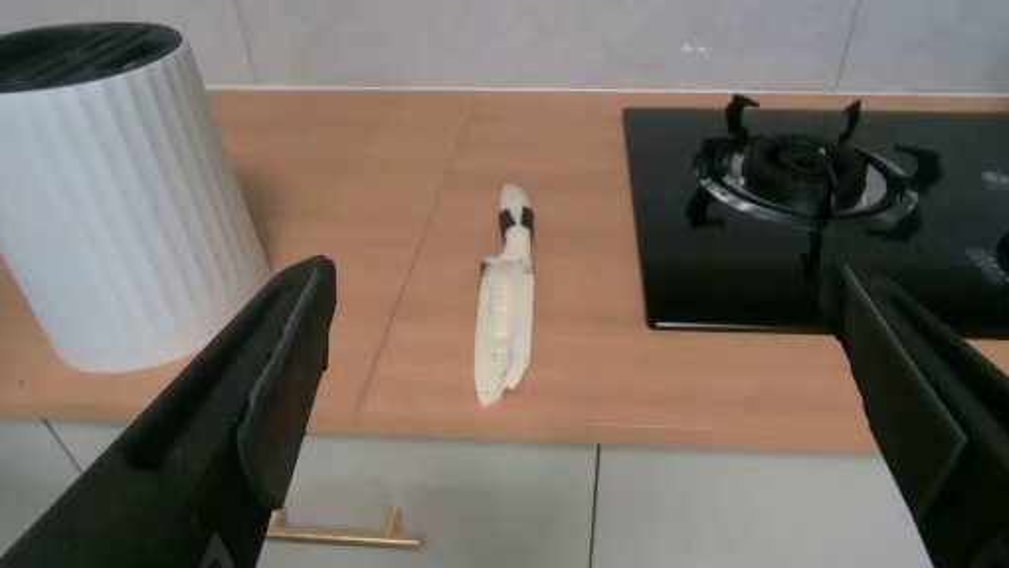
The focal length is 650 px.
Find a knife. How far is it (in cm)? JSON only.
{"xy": [505, 293], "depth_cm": 49.8}
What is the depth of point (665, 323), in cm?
48.4
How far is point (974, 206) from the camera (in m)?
0.607
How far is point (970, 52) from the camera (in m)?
0.807
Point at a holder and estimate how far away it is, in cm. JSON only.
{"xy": [93, 194], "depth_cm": 37.0}
